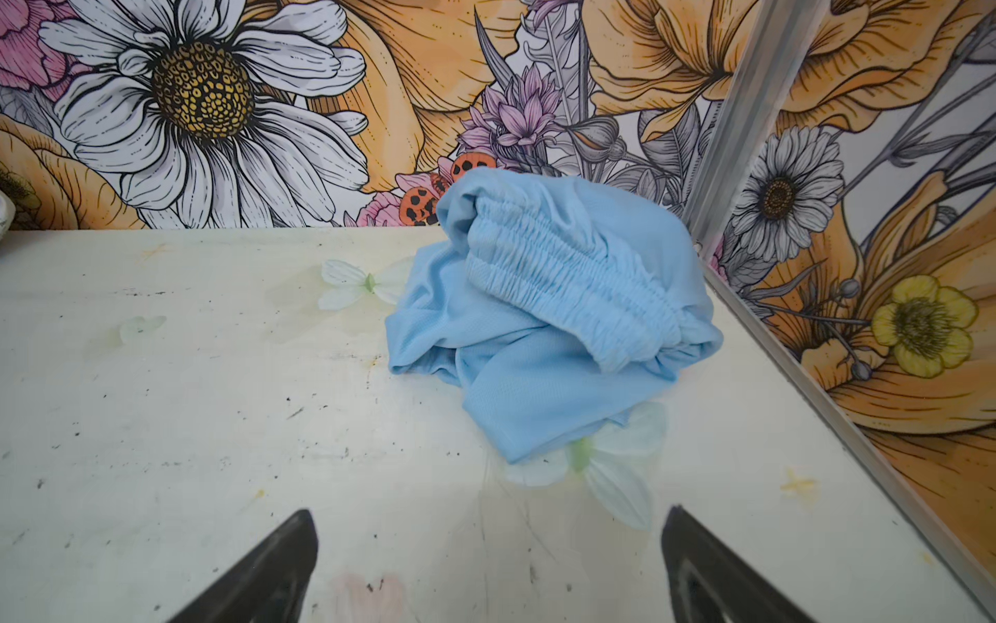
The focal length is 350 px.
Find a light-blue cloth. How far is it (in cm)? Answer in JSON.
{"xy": [555, 312], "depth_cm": 19.1}
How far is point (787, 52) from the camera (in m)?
0.331
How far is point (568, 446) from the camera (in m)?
0.219
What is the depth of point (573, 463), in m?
0.210
